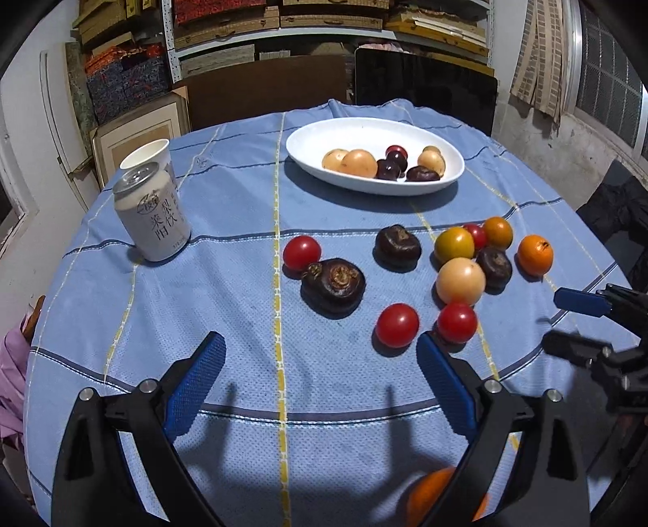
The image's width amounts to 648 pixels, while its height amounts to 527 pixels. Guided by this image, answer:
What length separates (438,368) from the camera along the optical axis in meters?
0.087

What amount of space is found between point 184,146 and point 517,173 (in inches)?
27.60

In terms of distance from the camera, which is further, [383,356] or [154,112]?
[154,112]

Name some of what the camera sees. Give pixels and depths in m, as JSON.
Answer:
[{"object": "drink can", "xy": [153, 215], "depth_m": 0.187}, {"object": "white oval dish", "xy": [312, 139], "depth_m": 0.362}, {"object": "paper cup", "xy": [148, 151], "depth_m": 0.243}]

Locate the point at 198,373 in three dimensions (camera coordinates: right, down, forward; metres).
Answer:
(-0.048, 0.042, 0.084)

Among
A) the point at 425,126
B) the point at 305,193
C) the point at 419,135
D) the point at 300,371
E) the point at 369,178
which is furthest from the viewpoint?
the point at 425,126

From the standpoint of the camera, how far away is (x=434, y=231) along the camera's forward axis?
0.243m

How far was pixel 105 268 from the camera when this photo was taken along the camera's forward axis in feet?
0.709

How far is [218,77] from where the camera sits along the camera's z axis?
904 mm

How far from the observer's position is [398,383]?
0.148 m

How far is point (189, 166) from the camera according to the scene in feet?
1.211

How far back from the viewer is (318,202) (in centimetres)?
27.5

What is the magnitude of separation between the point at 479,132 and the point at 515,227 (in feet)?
1.256

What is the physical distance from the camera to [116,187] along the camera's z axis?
0.168 m

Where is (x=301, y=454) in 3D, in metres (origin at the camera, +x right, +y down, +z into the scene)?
(-0.011, 0.113, 0.119)

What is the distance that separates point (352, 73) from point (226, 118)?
0.710 meters

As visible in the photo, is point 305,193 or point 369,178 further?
point 305,193

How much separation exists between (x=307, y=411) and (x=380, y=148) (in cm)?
38.5
